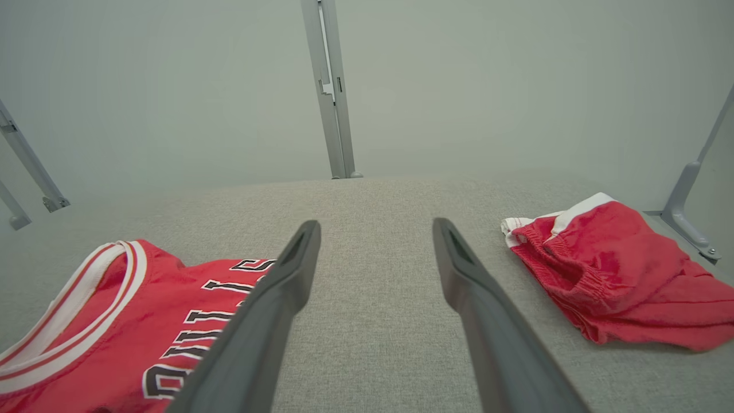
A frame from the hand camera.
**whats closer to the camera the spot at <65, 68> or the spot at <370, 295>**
The spot at <370, 295>

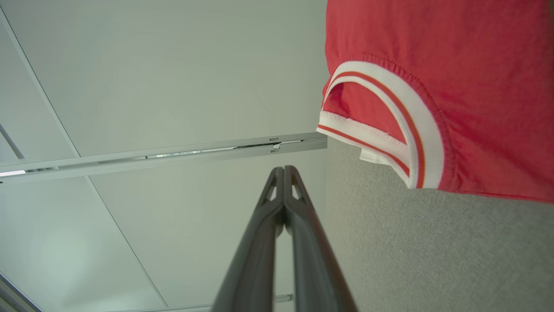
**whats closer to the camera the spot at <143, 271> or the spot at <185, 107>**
The spot at <185, 107>

